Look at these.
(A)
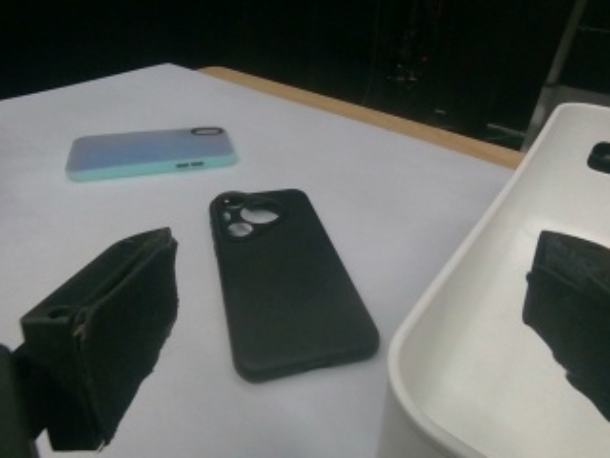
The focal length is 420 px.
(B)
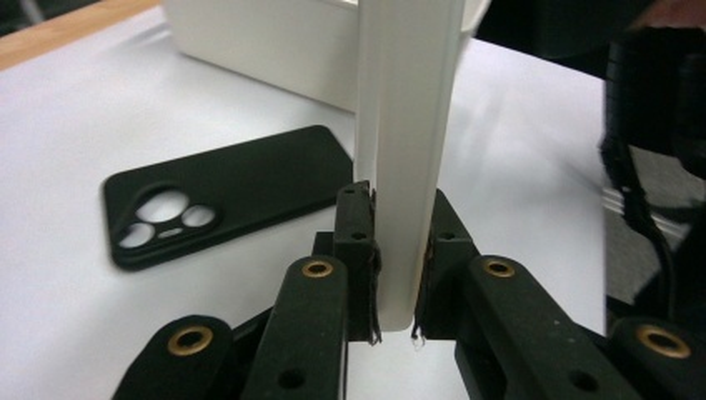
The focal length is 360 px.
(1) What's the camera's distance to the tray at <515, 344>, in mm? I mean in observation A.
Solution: I'd say 226 mm.
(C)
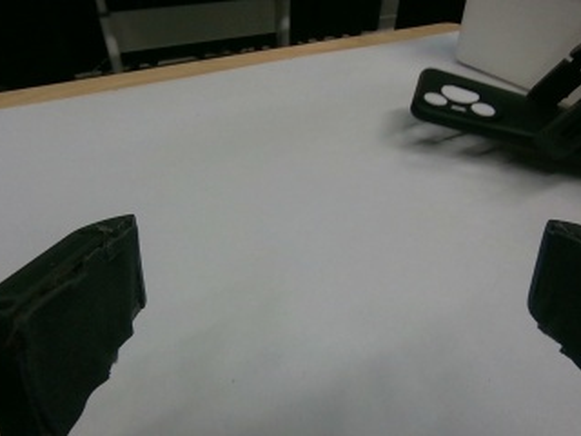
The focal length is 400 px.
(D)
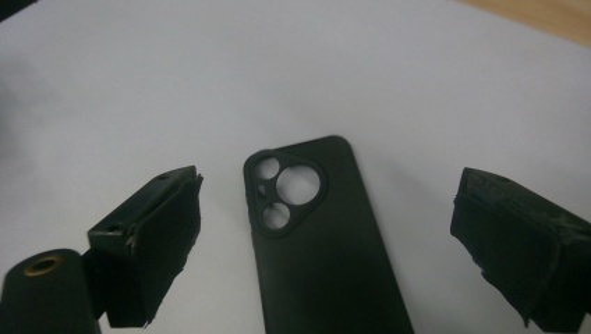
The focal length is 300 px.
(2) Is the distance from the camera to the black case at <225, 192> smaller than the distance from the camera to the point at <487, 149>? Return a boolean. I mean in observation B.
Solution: True
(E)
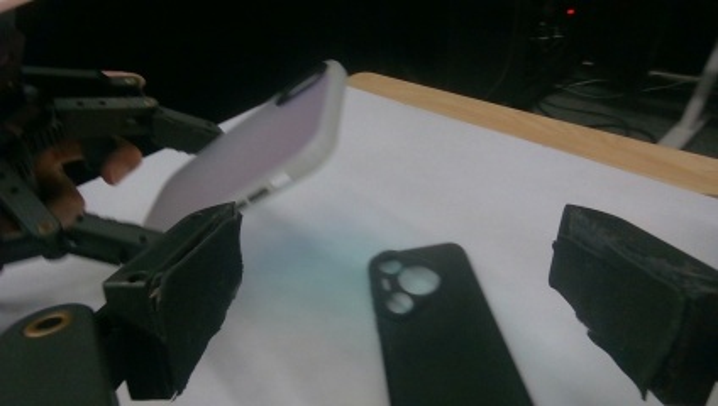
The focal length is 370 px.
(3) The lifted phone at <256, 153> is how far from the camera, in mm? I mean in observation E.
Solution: 163 mm.
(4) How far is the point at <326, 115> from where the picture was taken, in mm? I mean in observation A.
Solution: 500 mm or so.
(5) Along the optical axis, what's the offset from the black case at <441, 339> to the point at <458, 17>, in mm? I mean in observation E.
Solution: Close to 1229 mm.
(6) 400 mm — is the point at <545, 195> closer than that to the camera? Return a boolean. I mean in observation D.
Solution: True
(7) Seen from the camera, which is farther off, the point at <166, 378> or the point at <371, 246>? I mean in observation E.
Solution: The more distant is the point at <371, 246>.
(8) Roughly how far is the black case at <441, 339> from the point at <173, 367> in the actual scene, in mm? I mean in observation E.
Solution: roughly 195 mm
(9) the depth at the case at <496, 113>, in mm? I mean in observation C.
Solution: 292 mm or so.
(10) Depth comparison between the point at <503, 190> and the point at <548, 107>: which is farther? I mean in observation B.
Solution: The point at <548, 107> is further.
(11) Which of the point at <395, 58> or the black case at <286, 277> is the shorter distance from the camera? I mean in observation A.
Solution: That's the black case at <286, 277>.
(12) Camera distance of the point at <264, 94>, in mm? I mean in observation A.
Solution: 553 mm.
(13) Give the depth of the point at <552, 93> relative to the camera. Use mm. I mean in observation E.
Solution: Somewhere near 1776 mm.
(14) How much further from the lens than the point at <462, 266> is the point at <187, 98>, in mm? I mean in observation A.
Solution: 389 mm behind.
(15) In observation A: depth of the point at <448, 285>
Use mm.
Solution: Approximately 137 mm.
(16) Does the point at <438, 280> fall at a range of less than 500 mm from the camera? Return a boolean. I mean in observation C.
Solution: True
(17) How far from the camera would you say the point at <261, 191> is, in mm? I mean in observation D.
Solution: Somewhere near 200 mm.
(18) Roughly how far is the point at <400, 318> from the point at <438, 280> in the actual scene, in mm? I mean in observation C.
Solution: Roughly 36 mm in a straight line.
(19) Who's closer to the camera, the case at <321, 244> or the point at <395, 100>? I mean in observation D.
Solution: The case at <321, 244>, by the look of it.
